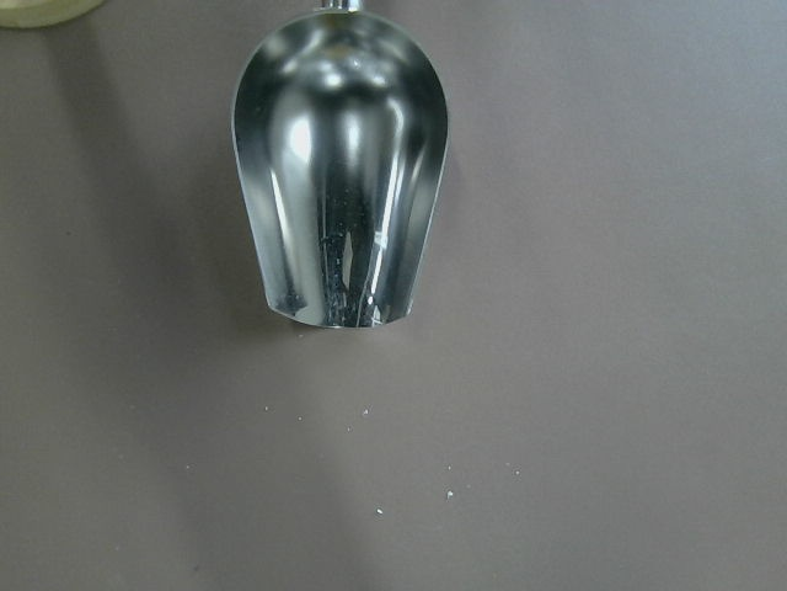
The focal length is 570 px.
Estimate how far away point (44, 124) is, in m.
0.293
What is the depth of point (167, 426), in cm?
30.7
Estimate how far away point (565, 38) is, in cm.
28.9
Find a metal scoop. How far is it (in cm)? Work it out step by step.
Location: (340, 120)
Endpoints: (237, 163), (443, 163)
Apparent size = 443 − 237 = 206 px
True size ≈ 9.4 cm
Distance from the camera = focal length × true size ÷ apparent size = 570 × 9.4 ÷ 206 = 26.0 cm
